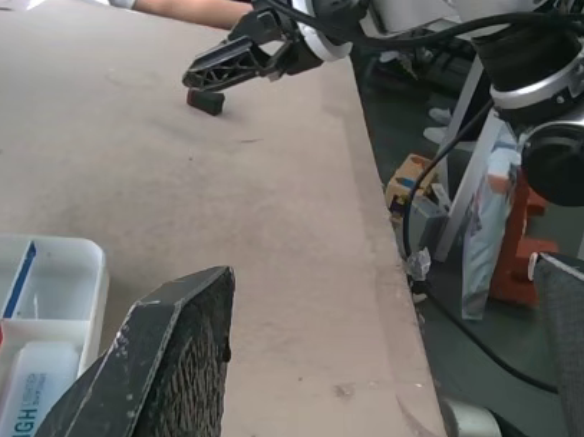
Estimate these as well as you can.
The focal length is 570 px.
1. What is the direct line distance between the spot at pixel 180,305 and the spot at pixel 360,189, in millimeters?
Around 355 millimeters
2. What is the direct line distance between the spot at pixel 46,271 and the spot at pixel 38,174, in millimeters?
Around 97 millimeters
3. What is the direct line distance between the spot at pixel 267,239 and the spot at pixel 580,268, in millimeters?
Around 274 millimeters
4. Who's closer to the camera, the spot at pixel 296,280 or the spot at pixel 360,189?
The spot at pixel 296,280
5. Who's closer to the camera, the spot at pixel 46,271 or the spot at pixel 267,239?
The spot at pixel 46,271
